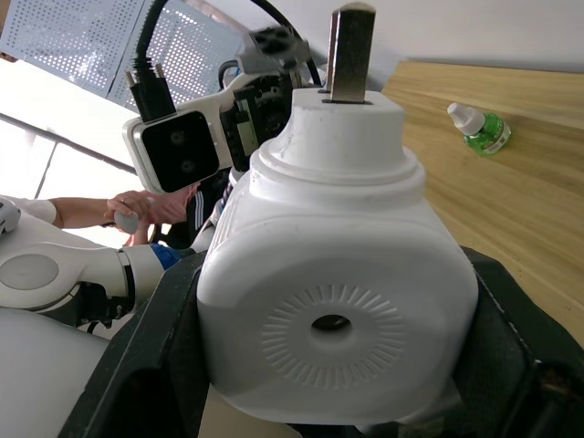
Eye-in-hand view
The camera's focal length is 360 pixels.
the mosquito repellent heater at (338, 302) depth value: 7.0cm
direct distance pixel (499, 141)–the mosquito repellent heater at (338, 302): 46.8cm
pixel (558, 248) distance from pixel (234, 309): 39.0cm
